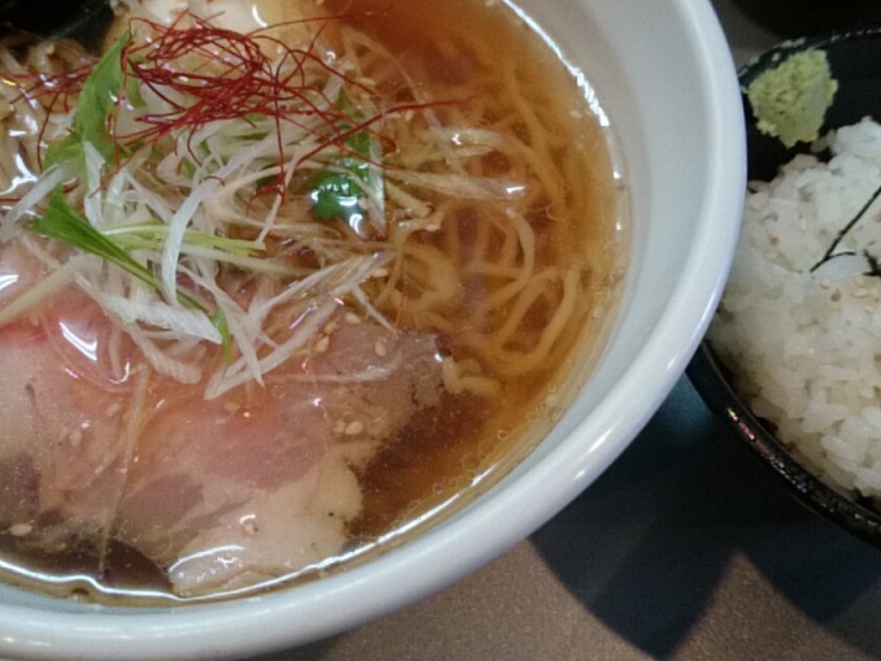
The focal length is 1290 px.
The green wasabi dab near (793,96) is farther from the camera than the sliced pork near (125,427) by 4.3 centimetres.
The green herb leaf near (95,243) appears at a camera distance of 25.3 centimetres.
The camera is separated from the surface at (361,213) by 27.7 centimetres.
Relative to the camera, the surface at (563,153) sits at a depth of 28.7 centimetres.
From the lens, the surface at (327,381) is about 26.1 centimetres away.
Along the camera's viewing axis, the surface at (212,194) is 26.4 centimetres out.
